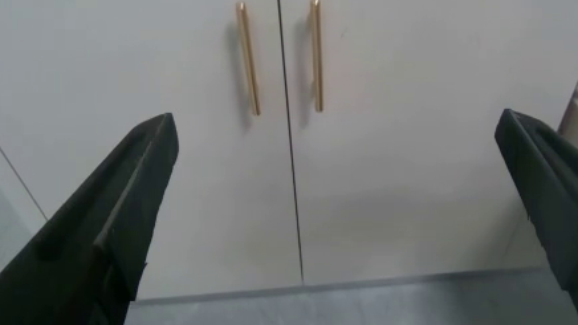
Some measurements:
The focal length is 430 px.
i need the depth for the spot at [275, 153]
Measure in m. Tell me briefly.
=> Roughly 0.644 meters from the viewpoint.
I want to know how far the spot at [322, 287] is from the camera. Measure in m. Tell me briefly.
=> 0.909 meters, roughly.
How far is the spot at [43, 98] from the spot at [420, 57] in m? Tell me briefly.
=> Approximately 0.493 meters.
